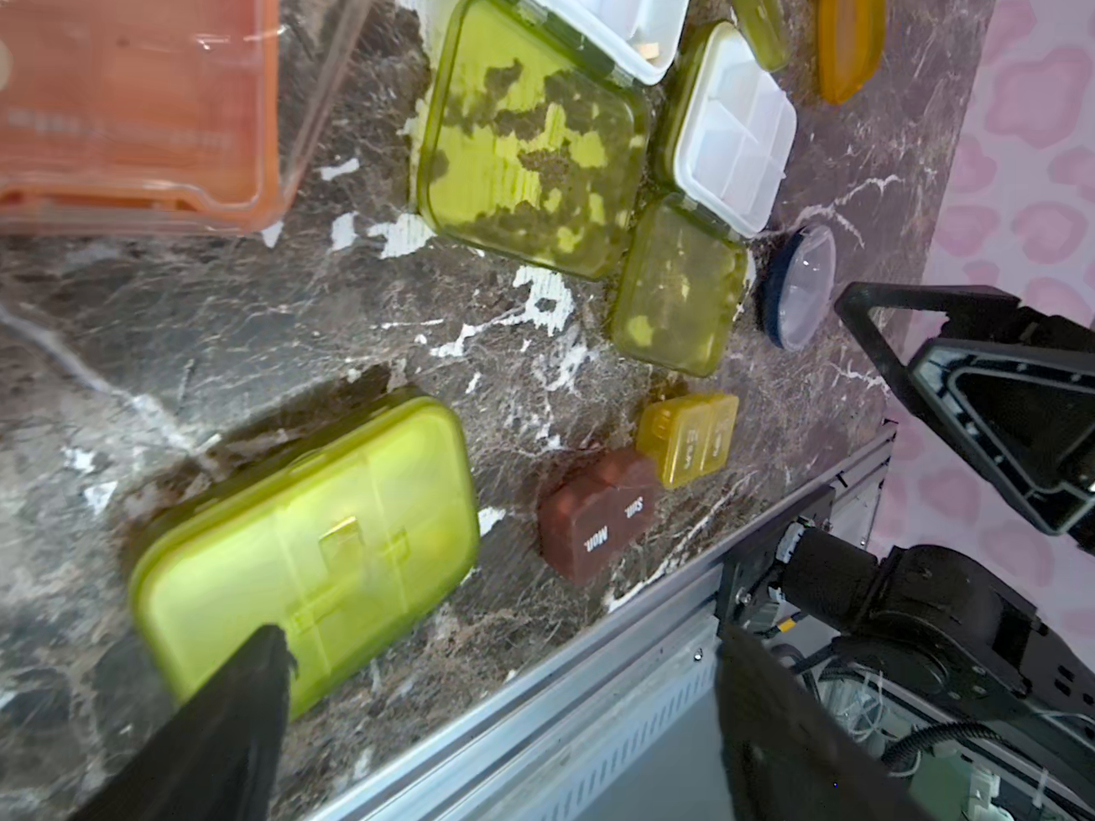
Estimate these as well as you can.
Counting pixel rows from the top of the image, which of the brown pillbox seen at (599,510) or the cross-marked lime lid seen at (532,157) has the lower row index? The cross-marked lime lid
Viewed upside down, would the cross-marked lime lid seen at (532,157) look lower in the photo than the brown pillbox seen at (599,510)? Yes
